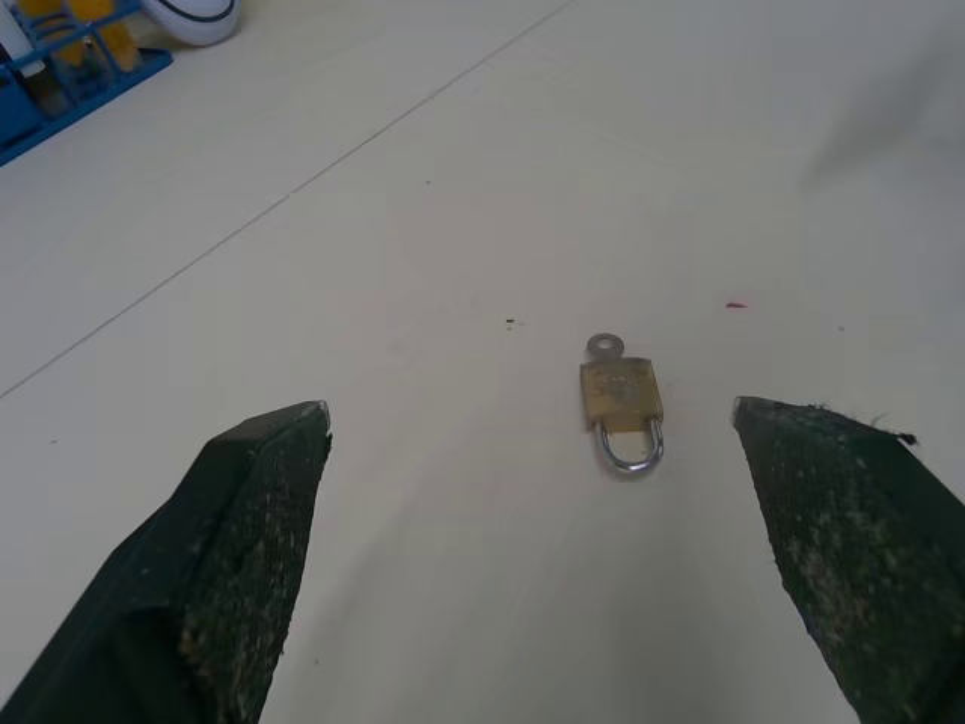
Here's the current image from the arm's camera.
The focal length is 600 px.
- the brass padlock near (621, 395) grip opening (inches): 1
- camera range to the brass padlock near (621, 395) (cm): 18
